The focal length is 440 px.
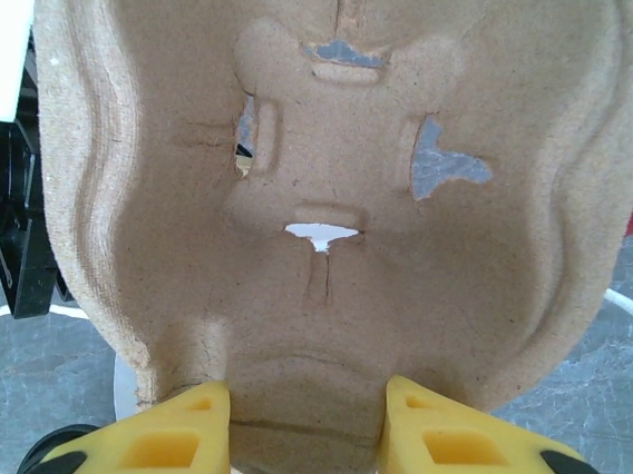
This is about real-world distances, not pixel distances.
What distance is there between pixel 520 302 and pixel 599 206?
0.02 meters

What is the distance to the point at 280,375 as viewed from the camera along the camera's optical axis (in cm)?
8.5

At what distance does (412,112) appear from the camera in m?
0.11

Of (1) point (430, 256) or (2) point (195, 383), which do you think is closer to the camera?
(2) point (195, 383)

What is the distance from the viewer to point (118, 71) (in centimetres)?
7.4

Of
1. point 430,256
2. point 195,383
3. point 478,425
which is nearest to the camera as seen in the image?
point 478,425

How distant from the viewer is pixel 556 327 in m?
0.08

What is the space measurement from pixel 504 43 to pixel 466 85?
13mm

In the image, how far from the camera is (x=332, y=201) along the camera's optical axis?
120mm

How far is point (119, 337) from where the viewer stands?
84 mm

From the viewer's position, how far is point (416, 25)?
0.10 m

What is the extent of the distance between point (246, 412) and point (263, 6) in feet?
0.28

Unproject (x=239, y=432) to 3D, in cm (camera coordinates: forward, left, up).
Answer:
(8.0, 1.4, -3.6)

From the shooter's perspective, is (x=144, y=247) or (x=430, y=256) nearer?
(x=144, y=247)

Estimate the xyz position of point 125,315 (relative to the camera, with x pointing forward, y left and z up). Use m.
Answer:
(0.084, 0.037, -0.015)

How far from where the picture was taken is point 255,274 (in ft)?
0.34

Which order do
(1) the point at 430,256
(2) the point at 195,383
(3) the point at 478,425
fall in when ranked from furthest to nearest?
(1) the point at 430,256
(2) the point at 195,383
(3) the point at 478,425

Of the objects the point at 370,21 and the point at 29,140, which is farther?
the point at 29,140

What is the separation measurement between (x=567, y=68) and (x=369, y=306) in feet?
0.20

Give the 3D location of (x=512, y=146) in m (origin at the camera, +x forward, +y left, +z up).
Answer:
(0.088, -0.039, 0.018)

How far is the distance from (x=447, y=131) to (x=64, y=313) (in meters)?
0.46

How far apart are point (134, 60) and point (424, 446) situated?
0.259 feet

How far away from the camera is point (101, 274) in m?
0.08
